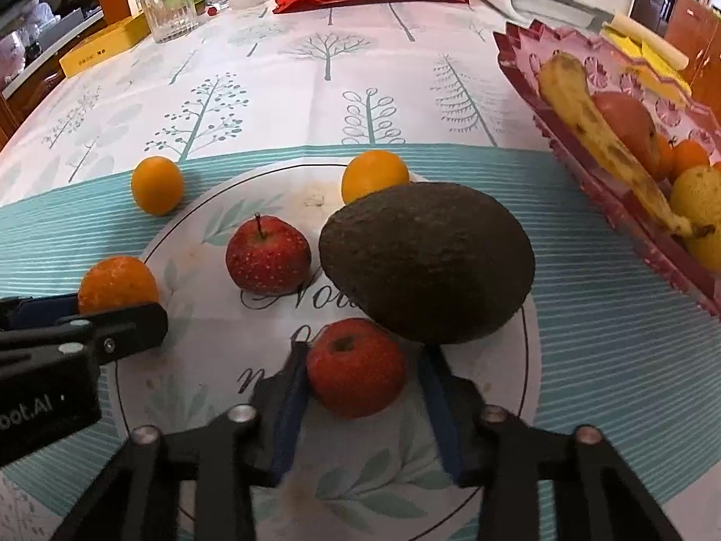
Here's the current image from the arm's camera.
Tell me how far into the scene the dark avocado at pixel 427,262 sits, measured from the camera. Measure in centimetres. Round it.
9 cm
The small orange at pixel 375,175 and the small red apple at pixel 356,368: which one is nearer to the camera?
the small red apple
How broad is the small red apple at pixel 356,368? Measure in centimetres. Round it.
3 cm
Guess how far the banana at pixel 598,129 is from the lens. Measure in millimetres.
118 mm
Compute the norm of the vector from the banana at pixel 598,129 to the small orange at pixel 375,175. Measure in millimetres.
110 mm
